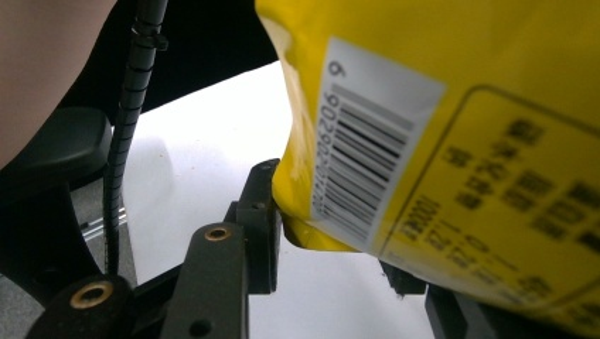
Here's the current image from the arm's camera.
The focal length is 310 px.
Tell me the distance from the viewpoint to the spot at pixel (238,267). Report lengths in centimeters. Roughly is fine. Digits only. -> 6
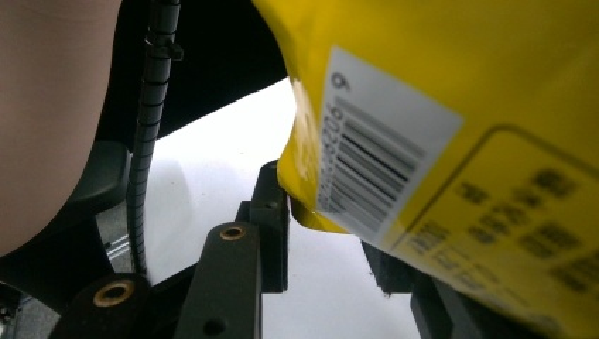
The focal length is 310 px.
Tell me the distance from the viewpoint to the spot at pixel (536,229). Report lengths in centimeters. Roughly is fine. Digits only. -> 5
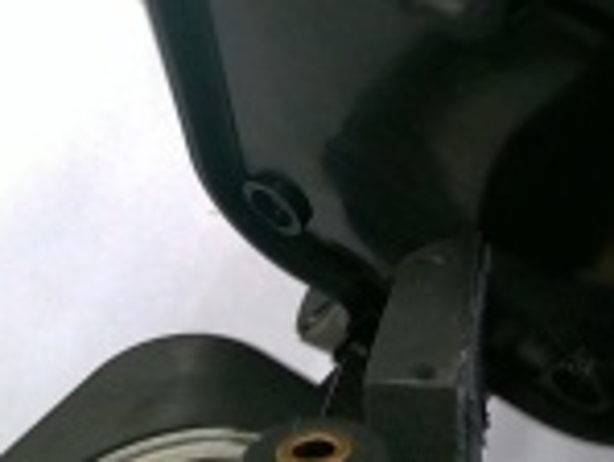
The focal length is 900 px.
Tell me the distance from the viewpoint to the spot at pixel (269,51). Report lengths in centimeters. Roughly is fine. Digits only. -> 10
